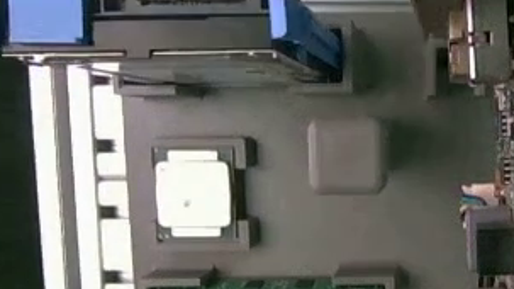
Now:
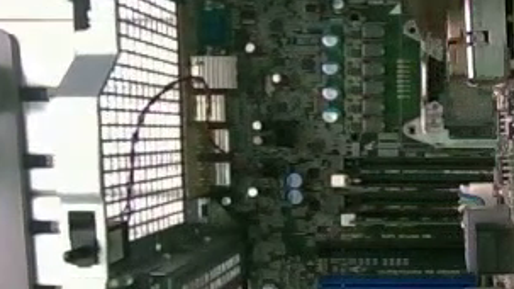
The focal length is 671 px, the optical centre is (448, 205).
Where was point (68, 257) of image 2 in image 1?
out of view
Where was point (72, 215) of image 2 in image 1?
out of view
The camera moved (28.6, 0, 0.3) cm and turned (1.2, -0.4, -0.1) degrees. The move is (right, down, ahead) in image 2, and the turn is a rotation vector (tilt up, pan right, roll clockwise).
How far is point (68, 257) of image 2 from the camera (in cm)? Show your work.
In image 1: out of view, so can't triangulate
Depth ≈ 23.2 cm
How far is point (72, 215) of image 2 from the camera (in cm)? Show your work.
In image 1: out of view, so can't triangulate
Depth ≈ 23.3 cm
